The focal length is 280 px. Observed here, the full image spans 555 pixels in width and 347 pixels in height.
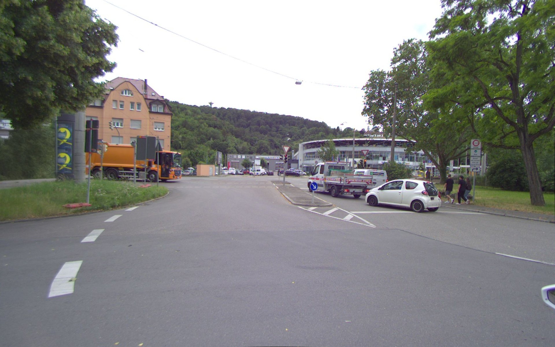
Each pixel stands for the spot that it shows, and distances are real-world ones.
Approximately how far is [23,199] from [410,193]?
15144 millimetres

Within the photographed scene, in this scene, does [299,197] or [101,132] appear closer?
[299,197]

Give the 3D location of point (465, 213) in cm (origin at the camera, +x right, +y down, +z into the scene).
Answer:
(806, 158, 1236)

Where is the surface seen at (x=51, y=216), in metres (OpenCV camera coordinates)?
(-7.39, 1.27, 9.19)

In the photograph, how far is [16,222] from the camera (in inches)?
314

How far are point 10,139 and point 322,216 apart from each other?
77.8 meters

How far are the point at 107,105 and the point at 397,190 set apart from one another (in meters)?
54.4

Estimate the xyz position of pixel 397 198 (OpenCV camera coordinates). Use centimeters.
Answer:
(562, 103, 1357)

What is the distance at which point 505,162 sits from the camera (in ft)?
108

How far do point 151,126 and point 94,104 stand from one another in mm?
9741

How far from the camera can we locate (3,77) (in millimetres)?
9667

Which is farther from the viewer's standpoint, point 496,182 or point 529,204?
point 496,182

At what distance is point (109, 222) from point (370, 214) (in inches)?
337

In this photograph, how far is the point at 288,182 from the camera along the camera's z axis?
1139 inches

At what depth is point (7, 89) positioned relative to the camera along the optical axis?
980cm

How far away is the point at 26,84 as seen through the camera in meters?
8.72

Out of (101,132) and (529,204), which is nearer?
(529,204)

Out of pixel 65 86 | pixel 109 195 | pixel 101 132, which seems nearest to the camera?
pixel 65 86

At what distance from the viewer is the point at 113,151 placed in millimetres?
26135

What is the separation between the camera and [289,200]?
14190mm

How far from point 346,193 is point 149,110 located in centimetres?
4751

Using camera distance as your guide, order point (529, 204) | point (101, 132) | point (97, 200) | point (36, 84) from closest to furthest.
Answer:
point (36, 84), point (97, 200), point (529, 204), point (101, 132)

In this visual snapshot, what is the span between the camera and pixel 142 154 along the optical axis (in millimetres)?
19286
